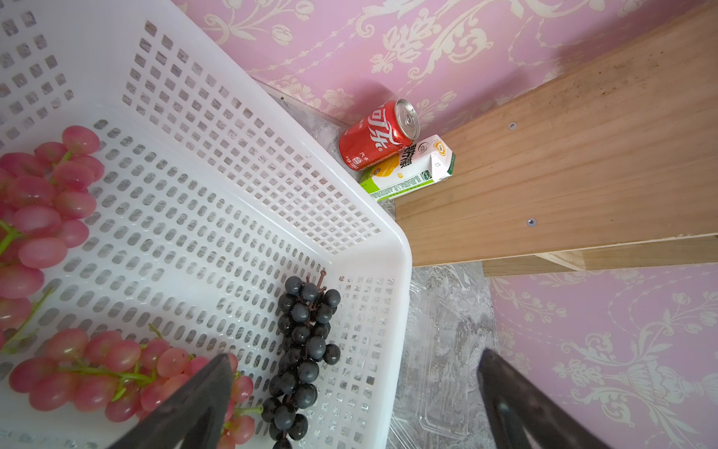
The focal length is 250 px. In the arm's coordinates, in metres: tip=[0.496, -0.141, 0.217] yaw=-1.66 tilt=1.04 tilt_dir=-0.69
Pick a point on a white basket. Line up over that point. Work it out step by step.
White basket: at (230, 208)
Going straight down, the gripper lands at: (207, 332)
Offset right in the image ≈ 0.004 m
Offset up in the image ≈ 0.114 m
Image right, in the arm's axes = (cos(yaw), sin(yaw)) = (cos(-1.66), sin(-1.66)) = (-0.089, -0.996)
Image up, in the arm's axes = (-sin(yaw), cos(yaw)) = (0.996, -0.089)
Move = offset right * image right + offset up * image up = 0.004 * (-0.089, -0.996) + 0.114 * (0.996, -0.089) = (0.113, -0.014) m
Target = tip + move = (0.496, -0.141) + (0.113, -0.014) = (0.609, -0.155) m
Length of the move = sqrt(0.113^2 + (-0.014)^2) = 0.114 m
Lined up before moving (within 0.02 m)? 0.114 >= 0.02, so no
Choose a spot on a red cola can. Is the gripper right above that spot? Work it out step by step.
Red cola can: at (385, 131)
Going straight down, the gripper lands at: (207, 332)
Offset right in the image ≈ 0.149 m
Offset up in the image ≈ 0.225 m
Image right, in the arm's axes = (cos(yaw), sin(yaw)) = (cos(-1.66), sin(-1.66)) = (-0.089, -0.996)
Image up, in the arm's axes = (-sin(yaw), cos(yaw)) = (0.996, -0.089)
Move = offset right * image right + offset up * image up = 0.149 * (-0.089, -0.996) + 0.225 * (0.996, -0.089) = (0.211, -0.168) m
Target = tip + move = (0.496, -0.141) + (0.211, -0.168) = (0.707, -0.309) m
Length of the move = sqrt(0.211^2 + (-0.168)^2) = 0.270 m
Lined up (within 0.02 m)? 0.270 >= 0.02, so no
